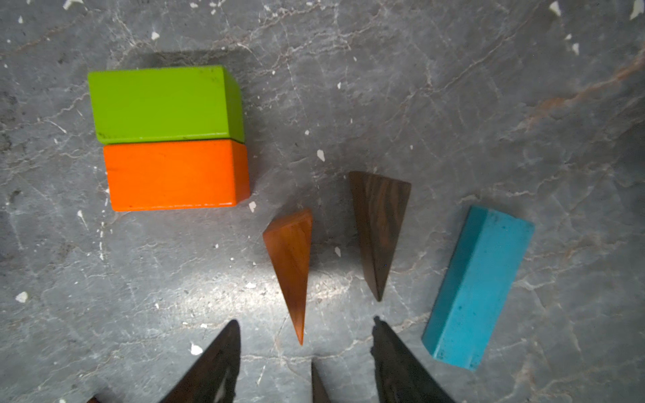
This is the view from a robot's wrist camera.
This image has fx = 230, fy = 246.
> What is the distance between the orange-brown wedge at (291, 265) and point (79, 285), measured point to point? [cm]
14.0
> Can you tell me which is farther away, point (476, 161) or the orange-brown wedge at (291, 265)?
point (476, 161)
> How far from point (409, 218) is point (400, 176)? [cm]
2.5
